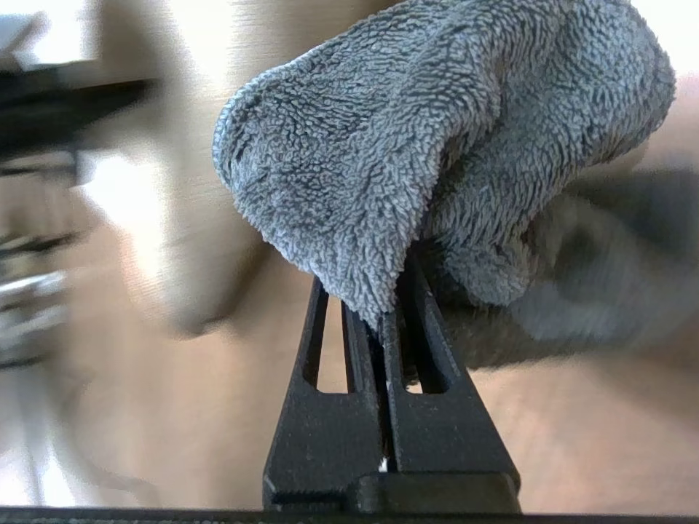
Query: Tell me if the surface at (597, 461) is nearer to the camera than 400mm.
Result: Yep
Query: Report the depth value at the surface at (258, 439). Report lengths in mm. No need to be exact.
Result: 542mm
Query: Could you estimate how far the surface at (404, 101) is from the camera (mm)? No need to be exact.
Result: 106mm
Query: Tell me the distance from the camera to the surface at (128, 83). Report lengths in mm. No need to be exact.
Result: 333mm
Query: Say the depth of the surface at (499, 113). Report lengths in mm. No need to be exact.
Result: 111mm
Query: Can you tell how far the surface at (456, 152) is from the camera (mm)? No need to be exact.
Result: 109mm
